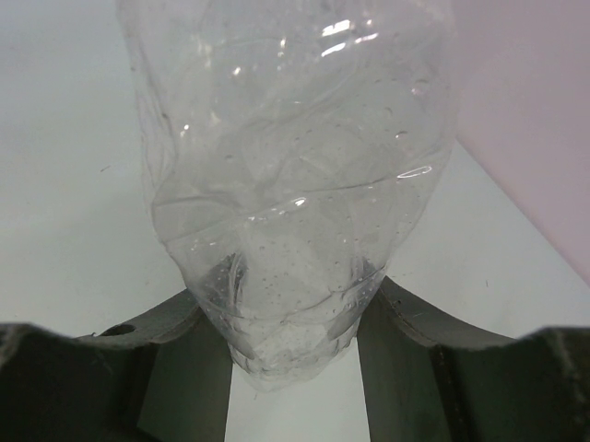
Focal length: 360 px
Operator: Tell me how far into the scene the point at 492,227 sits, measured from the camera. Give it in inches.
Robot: 20.7
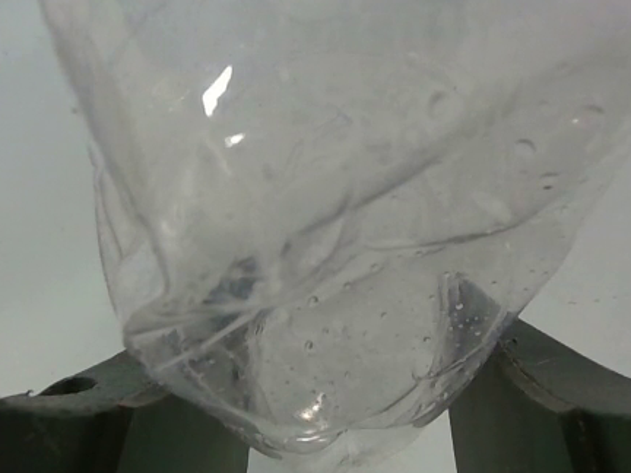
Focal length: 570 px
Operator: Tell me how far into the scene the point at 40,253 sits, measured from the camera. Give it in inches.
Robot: 14.4
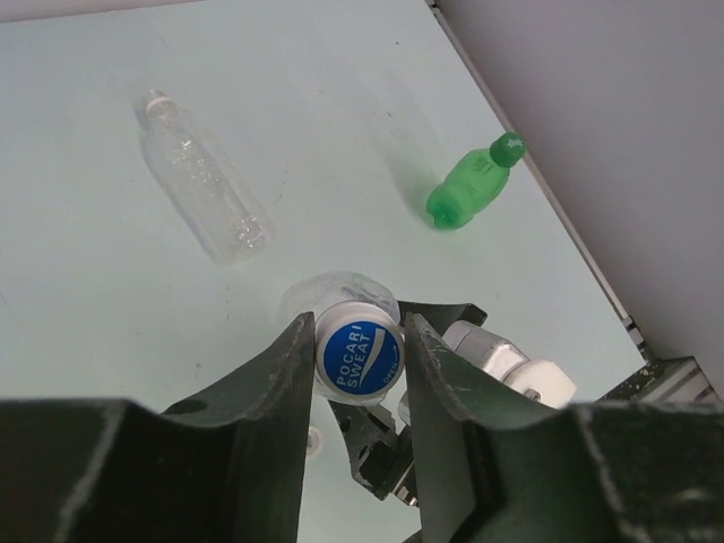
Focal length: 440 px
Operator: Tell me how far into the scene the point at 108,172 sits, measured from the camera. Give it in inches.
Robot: 18.8
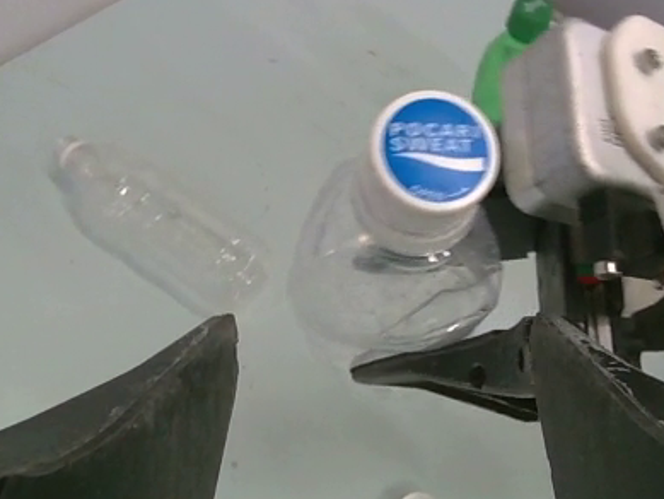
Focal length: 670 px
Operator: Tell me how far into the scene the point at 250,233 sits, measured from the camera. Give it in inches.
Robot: 22.3
